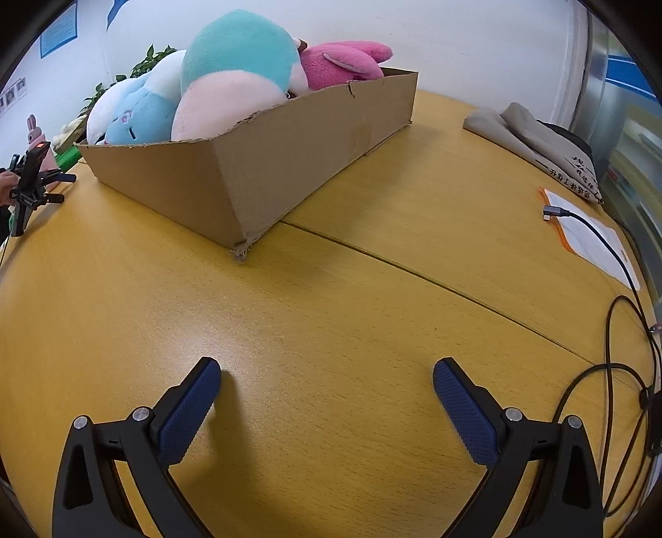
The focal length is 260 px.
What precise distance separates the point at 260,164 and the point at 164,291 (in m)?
0.098

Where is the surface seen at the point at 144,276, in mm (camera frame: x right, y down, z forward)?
(-129, -6, 146)

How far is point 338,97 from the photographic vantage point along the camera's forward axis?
0.468 ft

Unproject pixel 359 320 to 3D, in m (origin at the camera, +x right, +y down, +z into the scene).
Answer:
(0.017, 0.018, 0.126)

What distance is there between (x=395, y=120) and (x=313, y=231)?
0.202 m

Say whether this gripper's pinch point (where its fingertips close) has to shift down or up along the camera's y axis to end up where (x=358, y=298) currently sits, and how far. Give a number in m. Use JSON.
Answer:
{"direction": "up", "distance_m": 0.029}

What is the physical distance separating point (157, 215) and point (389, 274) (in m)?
0.203

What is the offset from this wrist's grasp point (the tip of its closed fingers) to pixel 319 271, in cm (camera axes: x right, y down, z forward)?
(-0.5, -4.4, 1.6)

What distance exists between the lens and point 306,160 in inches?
6.13

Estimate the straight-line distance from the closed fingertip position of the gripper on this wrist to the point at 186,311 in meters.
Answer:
0.085

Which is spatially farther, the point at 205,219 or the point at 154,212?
the point at 154,212

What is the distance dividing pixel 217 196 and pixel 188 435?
0.371ft

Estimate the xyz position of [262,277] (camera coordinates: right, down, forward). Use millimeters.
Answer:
(-37, -4, 143)

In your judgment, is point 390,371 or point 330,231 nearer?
point 390,371

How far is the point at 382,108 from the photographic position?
205 millimetres

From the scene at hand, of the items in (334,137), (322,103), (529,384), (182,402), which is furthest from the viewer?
(334,137)

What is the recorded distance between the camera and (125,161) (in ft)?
0.472

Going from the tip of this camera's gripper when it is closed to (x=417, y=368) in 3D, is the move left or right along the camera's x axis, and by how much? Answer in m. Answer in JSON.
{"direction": "right", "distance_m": 0.042}

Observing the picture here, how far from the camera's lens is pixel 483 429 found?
0.060m

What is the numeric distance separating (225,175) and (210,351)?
0.087m

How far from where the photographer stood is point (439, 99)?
1.650 feet

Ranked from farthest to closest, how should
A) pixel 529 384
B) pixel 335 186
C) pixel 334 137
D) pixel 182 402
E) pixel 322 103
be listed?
pixel 335 186 > pixel 334 137 > pixel 322 103 > pixel 529 384 > pixel 182 402

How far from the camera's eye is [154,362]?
0.110 m

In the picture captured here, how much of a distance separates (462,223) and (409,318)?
3.97 inches

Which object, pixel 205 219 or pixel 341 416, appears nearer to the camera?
pixel 341 416

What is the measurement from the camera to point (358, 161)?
8.91 inches

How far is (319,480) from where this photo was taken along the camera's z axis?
8.1 centimetres
